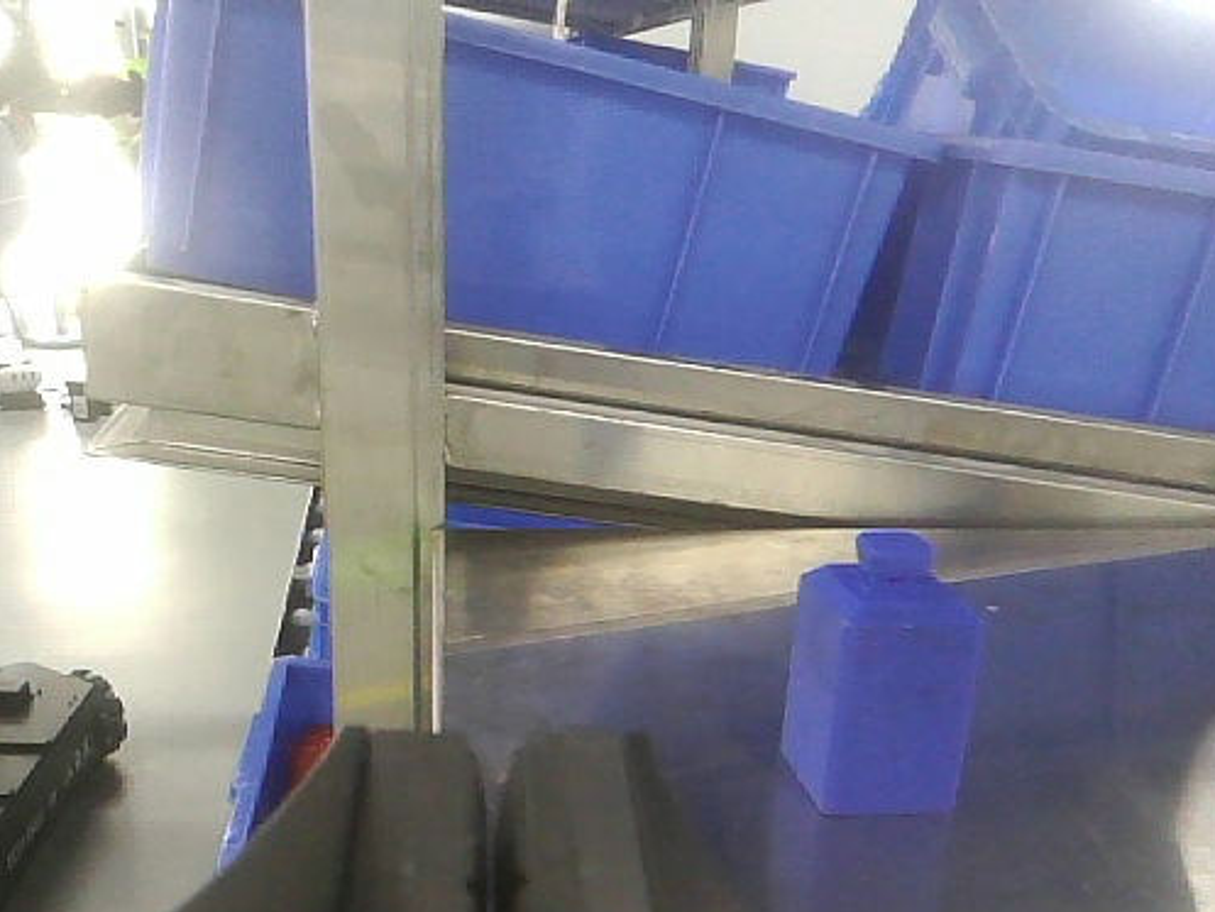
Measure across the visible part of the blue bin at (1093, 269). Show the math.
Physical span ~ 14.7 cm
Edges: (1073, 410), (1110, 158)
Apparent span = sqrt((1110 - 1073)**2 + (410 - 158)**2) = 255 px
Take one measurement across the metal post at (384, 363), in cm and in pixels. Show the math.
Physical span ~ 6.1 cm
Edges: (321, 364), (441, 363)
Apparent span = sqrt((441 - 321)**2 + (364 - 363)**2) = 120 px
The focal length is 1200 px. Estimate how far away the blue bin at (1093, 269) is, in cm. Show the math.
Distance from the camera = focal length * physical span / apparent span = 1200 * 14.7 / 255 = 69.2 cm
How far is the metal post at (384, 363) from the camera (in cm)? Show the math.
Distance from the camera = focal length * physical span / apparent span = 1200 * 6.1 / 120 = 61.0 cm
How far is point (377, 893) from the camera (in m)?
0.09
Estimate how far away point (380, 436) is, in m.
0.63
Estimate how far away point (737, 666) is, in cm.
50.0
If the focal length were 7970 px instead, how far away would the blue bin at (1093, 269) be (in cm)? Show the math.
Distance from the camera = focal length * physical span / apparent span = 7970 * 14.7 / 255 = 459.4 cm
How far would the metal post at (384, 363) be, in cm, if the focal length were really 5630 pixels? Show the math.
Distance from the camera = focal length * physical span / apparent span = 5630 * 6.1 / 120 = 286.2 cm
